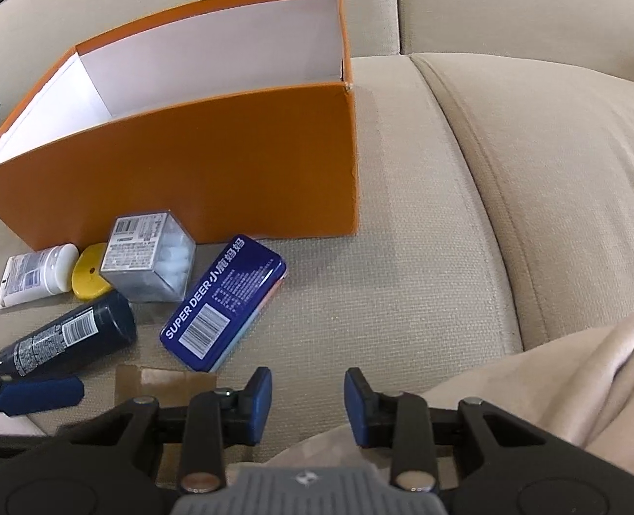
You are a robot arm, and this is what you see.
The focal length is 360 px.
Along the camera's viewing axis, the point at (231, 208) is 21.8 cm out.
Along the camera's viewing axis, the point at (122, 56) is 29.9 cm out.
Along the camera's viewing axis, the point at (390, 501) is 4.7 cm out.
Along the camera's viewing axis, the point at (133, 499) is 4.3 cm out.
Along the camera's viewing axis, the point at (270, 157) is 18.2 cm out.
